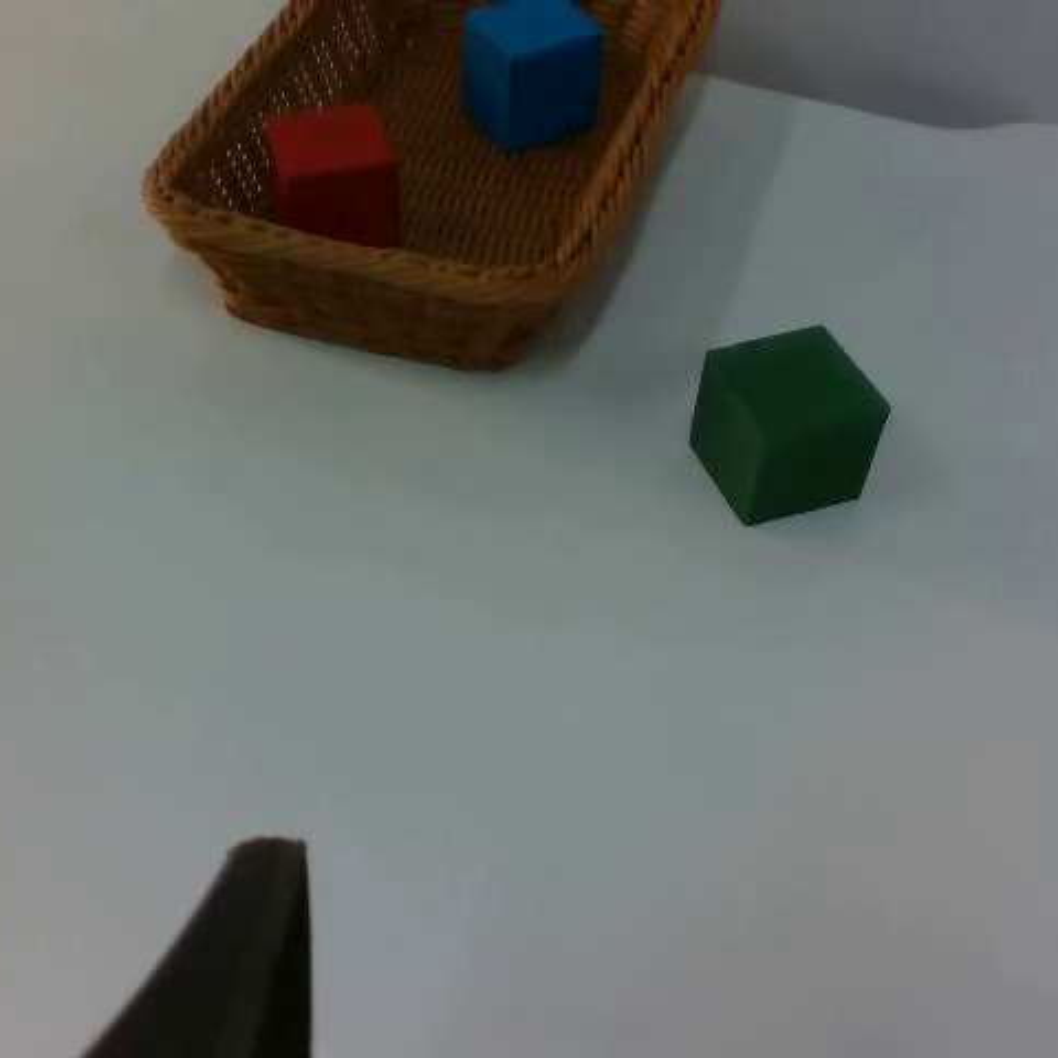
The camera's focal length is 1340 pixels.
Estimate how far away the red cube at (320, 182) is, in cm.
57.6
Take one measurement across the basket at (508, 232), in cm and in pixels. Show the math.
Physical size ~ 20.3 cm
Edge pixels: (144, 185), (638, 185)
Size in the image = 638 - 144 = 494 px
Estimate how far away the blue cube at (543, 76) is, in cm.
65.0
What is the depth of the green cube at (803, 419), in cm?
50.8
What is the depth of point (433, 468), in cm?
54.1
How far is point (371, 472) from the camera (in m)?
0.541
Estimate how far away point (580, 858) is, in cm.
42.6
